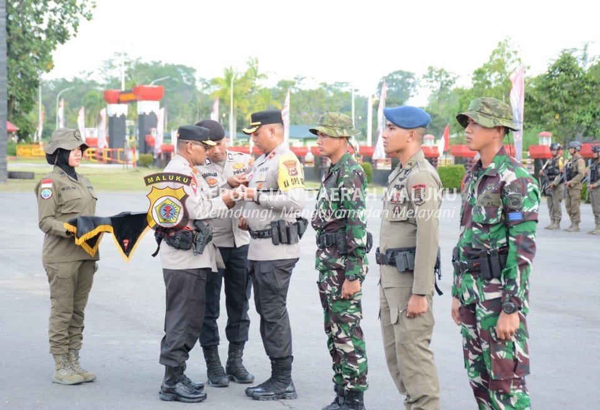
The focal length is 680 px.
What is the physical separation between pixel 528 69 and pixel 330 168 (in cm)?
4594

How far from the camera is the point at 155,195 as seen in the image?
4.83m

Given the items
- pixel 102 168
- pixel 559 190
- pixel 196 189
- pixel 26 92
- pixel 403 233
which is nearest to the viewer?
pixel 403 233

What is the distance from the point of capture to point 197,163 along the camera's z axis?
16.5 ft

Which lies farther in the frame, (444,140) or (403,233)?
(444,140)

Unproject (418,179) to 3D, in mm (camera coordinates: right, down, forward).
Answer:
(697, -149, 4020)

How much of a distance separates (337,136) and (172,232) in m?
1.34

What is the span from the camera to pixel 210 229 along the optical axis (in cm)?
488

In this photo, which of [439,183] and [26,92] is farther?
[26,92]

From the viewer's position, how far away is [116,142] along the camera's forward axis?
58.5m

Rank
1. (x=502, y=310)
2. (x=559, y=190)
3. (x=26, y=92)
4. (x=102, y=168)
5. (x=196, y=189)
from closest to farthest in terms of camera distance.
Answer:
(x=502, y=310), (x=196, y=189), (x=559, y=190), (x=26, y=92), (x=102, y=168)

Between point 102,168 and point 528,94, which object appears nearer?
point 528,94

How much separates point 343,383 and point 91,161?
52826 mm

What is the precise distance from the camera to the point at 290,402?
481 centimetres

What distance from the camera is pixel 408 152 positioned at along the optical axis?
4.18m

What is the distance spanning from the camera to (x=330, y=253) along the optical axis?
183 inches

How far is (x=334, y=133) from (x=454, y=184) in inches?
972

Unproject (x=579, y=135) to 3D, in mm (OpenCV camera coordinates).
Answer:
(18298, -4528, 44781)

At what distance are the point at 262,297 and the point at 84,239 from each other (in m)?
1.39

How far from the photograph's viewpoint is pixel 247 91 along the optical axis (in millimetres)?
70938

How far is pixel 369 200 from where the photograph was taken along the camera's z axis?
2316 centimetres

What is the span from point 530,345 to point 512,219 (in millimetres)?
3132

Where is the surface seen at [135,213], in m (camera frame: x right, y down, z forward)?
(-1.26, 0.06, 5.23)
